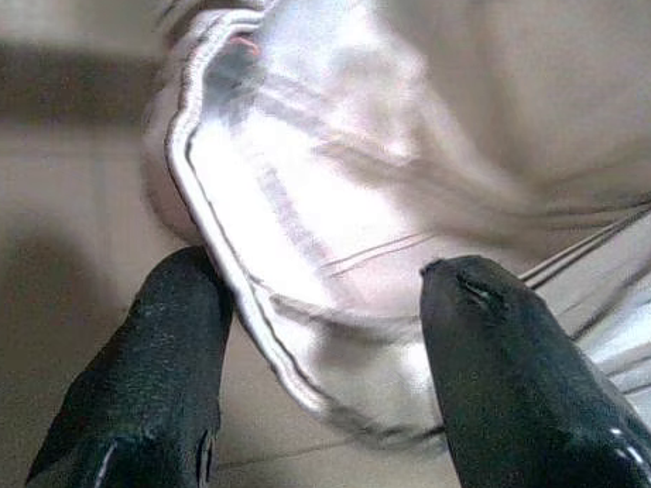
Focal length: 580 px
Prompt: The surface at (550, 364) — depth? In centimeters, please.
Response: About 6.9cm

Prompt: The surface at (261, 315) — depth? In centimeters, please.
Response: About 9.3cm

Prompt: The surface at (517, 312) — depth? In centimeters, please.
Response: About 7.6cm

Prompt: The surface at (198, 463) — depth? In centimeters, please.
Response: About 7.0cm

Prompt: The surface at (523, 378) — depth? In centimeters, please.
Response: About 7.0cm

